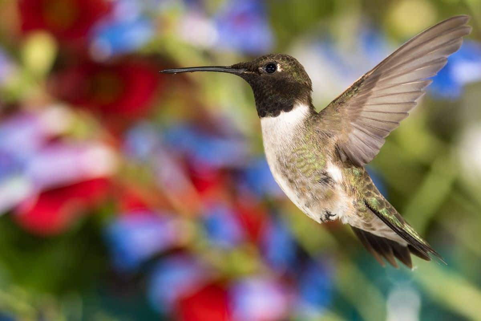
Query: Depth reading at the hummingbird at (346,135)? I need it in millimetres.
Result: 233 mm
Query: Depth reading at point (382,70)? I need it in millimetres.
Result: 221 mm
Query: Depth reading at point (272,132)? I need it in millimetres.
Result: 207 mm
Query: Depth reading at point (464,24)? I need it in millimetres.
Result: 189 mm
Query: Depth reading at point (366,154)? I need it in millimetres.
Result: 227 mm
Query: I'd like to know the distance between point (366,154) and the hummingbird at (346,135). I need it in millimetres.
Result: 9 mm
Query: Estimate the distance that separates point (382,70) and point (272,132). I need it in millimetres.
Result: 33 mm
